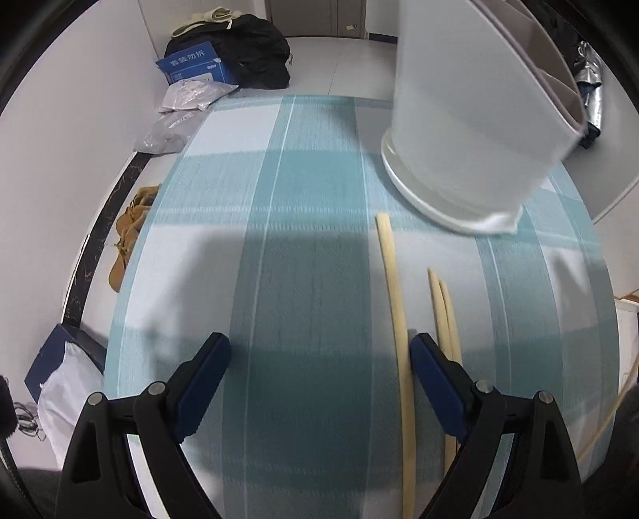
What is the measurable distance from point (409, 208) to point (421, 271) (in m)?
0.043

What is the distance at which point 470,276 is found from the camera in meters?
0.127

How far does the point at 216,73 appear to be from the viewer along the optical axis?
73.9 cm

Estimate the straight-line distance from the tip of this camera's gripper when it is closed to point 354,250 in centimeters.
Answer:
5.1

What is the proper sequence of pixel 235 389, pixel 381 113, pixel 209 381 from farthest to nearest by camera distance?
pixel 381 113 > pixel 235 389 > pixel 209 381

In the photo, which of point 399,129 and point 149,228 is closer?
point 399,129

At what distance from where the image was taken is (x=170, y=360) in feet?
0.359

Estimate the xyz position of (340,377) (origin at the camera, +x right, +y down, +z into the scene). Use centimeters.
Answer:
(1.0, 5.0, 10.8)

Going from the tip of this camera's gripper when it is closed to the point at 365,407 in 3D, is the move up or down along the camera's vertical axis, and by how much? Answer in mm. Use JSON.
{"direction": "down", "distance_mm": 29}

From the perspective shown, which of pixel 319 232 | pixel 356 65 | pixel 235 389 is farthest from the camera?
pixel 356 65

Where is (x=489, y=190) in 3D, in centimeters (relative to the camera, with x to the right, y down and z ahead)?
(8.7, -4.2, 9.9)

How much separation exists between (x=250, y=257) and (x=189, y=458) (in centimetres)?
11.9

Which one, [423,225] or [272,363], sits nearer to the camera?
[272,363]

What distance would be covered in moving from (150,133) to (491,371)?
114.4 centimetres

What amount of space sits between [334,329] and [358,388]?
0.103ft

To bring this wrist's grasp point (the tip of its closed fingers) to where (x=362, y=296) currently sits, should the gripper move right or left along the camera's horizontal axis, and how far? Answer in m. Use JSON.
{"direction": "right", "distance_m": 0.022}

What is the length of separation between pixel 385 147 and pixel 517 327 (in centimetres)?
14.5

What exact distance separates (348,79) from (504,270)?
51.98 inches

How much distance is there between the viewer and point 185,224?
14.2cm

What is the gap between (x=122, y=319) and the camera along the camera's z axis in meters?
0.117

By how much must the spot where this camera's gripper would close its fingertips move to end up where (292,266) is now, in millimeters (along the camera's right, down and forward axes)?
(-14, -38, 1)

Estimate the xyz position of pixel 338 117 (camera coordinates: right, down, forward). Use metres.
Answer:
(0.017, -0.137, 0.187)

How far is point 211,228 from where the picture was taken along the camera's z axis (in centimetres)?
14.1

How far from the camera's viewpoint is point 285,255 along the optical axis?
13.4cm

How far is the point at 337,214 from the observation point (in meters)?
0.144

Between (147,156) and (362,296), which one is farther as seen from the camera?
(147,156)

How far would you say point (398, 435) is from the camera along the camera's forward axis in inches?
3.75
